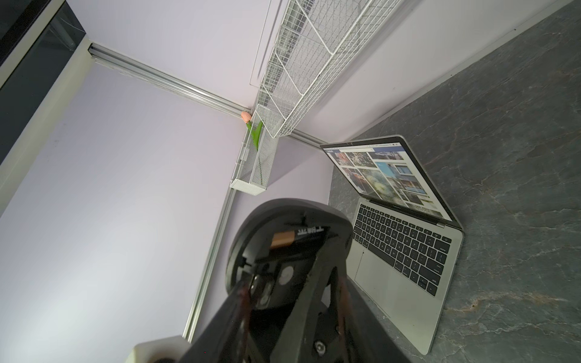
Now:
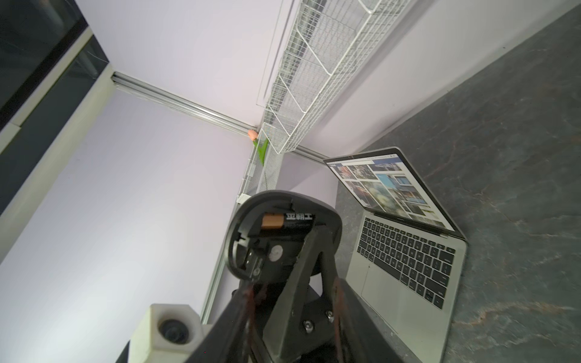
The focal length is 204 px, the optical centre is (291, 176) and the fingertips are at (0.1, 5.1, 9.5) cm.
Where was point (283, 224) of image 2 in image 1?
[293, 240]
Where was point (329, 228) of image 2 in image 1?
[342, 239]
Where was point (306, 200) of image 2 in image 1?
[318, 211]
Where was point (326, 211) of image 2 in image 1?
[339, 220]
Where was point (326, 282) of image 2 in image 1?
[335, 293]
